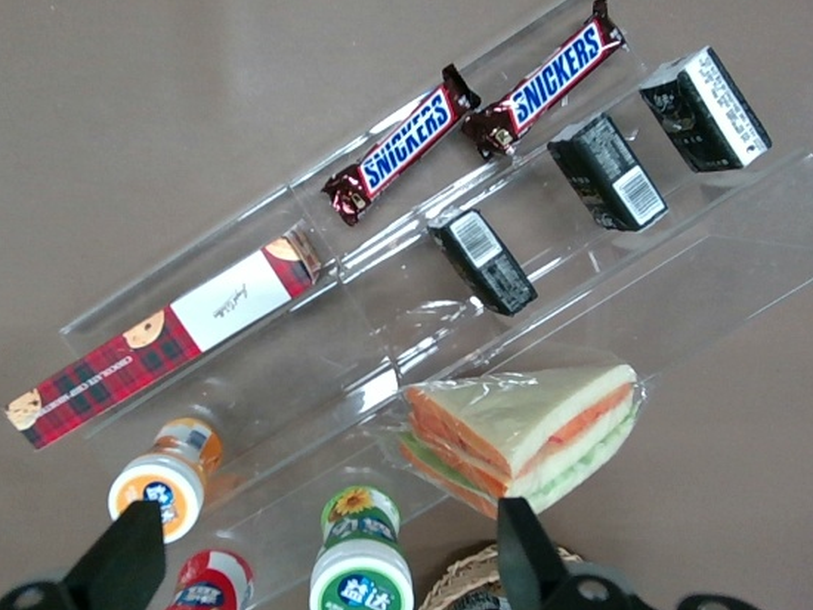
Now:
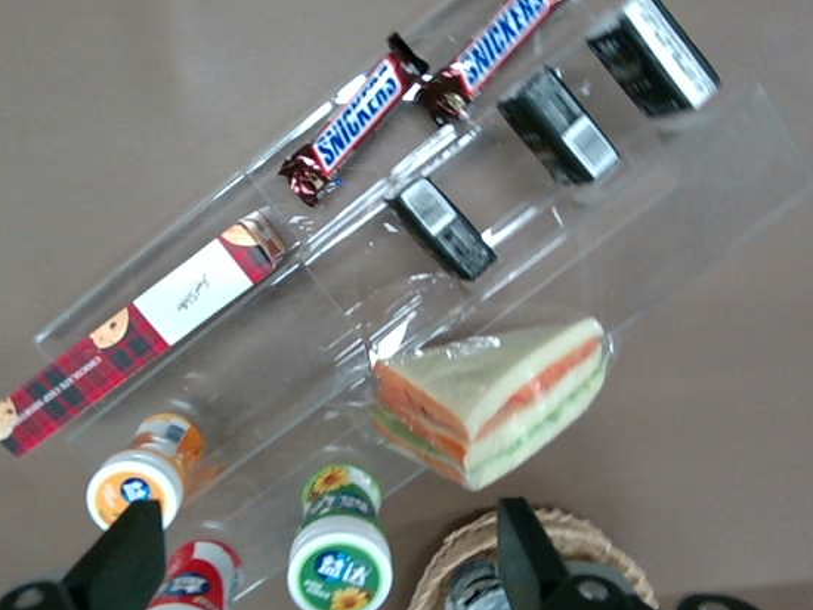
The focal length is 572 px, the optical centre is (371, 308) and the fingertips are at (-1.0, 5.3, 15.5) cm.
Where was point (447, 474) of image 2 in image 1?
[478, 508]
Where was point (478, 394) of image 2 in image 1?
[520, 431]
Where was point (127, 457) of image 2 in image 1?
[153, 460]
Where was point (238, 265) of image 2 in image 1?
[279, 278]
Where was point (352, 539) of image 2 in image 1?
[377, 565]
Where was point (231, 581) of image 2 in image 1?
[243, 594]
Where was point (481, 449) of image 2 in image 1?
[521, 488]
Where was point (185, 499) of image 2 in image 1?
[204, 508]
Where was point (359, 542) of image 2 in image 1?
[384, 568]
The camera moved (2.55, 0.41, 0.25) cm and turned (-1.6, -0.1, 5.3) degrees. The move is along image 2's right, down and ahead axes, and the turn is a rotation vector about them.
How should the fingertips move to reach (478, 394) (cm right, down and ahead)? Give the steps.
Match in image 1: (520, 431)
Lens distortion: small
Corrected for the turn = (520, 431) rotated by (1.6, 0.1, -5.3) degrees = (530, 400)
Parallax in x = 530 - 478 = 52 px
Pixels from centre = 530 - 371 = 159 px
Depth = (focal length × move right - pixels from centre × move ahead) / parallax = (572 × 2.55 - 159 × 0.25) / 52 = (1458.6 - 39.75) / 52 = 1418.85 / 52 = 27.3 cm
Right of the camera = (x - centre x) × depth / focal length = (478 - 371) × 27.3 / 572 = 5.1 cm
Down from the camera = (y - centre y) × depth / focal length = (394 - 308) × 27.3 / 572 = 4.1 cm
Offset = (right, down, depth) - fingertips = (5.1, 4.1, 27.3) - (-1.0, 5.3, 15.5) = (6.1, -1.2, 11.8) cm
Is that point where the fingertips would close? no
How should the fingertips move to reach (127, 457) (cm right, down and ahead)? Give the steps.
Match in image 1: (153, 460)
Lens distortion: small
Corrected for the turn = (153, 460) rotated by (1.6, 0.1, -5.3) degrees = (170, 462)
Parallax in x = 170 - 127 = 43 px
Pixels from centre = 170 - 371 = -201 px
Depth = (focal length × move right - pixels from centre × move ahead) / parallax = (572 × 2.55 - (-201) × 0.25) / 43 = (1458.6 - (-50.25)) / 43 = 1508.85 / 43 = 35.1 cm
Right of the camera = (x - centre x) × depth / focal length = (127 - 371) × 35.1 / 572 = -15.0 cm
Down from the camera = (y - centre y) × depth / focal length = (457 - 308) × 35.1 / 572 = 9.1 cm
Offset = (right, down, depth) - fingertips = (-15.0, 9.1, 35.1) - (-1.0, 5.3, 15.5) = (-14.0, 3.8, 19.6) cm
Is that point where the fingertips would close? no
